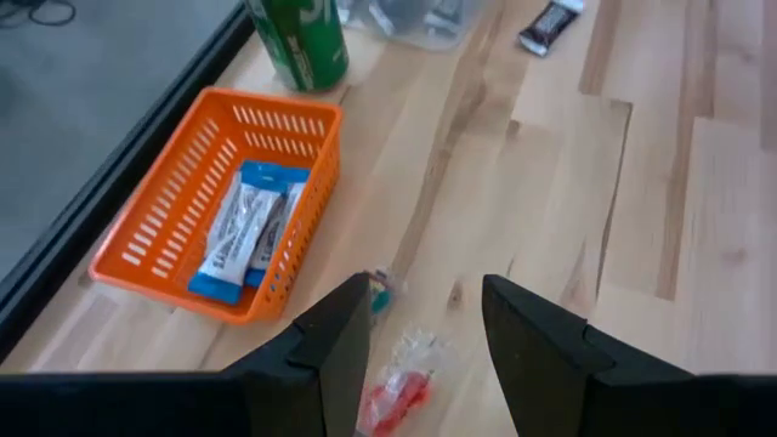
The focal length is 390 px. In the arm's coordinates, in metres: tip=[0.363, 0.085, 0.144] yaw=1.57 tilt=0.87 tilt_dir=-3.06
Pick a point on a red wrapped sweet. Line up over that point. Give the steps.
Red wrapped sweet: pixel (398, 391)
Where the gripper would land: (434, 374)
Error right in the image ~ -0.021 m
Error up in the image ~ -0.010 m
Image right, in the arm's axes = (cos(yaw), sin(yaw)) = (cos(1.57), sin(1.57)) = (0.001, 1.000)
Image up, in the arm's axes = (-sin(yaw), cos(yaw)) = (-1.000, 0.001)
Move = error right * image right + error up * image up = -0.021 * (0.001, 1.000) + (-0.010) * (-1.000, 0.001) = (0.010, -0.021) m
New position = tip + move = (0.363, 0.085) + (0.010, -0.021) = (0.373, 0.064) m
Length of the move = sqrt(0.010**2 + (-0.021)**2) = 0.023 m
Lined up to begin with (within 0.02 m)? 0.023 >= 0.02, so no
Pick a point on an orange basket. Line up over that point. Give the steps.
Orange basket: pixel (170, 208)
Where the gripper would land: (434, 374)
Error right in the image ~ -0.177 m
Error up in the image ~ 0.105 m
Image right, in the arm's axes = (cos(yaw), sin(yaw)) = (cos(1.57), sin(1.57)) = (0.001, 1.000)
Image up, in the arm's axes = (-sin(yaw), cos(yaw)) = (-1.000, 0.001)
Move = error right * image right + error up * image up = -0.177 * (0.001, 1.000) + 0.105 * (-1.000, 0.001) = (-0.105, -0.177) m
New position = tip + move = (0.363, 0.085) + (-0.105, -0.177) = (0.258, -0.092) m
Length of the move = sqrt((-0.105)**2 + (-0.177)**2) = 0.206 m
Lined up to begin with (within 0.02 m)? 0.206 >= 0.02, so no
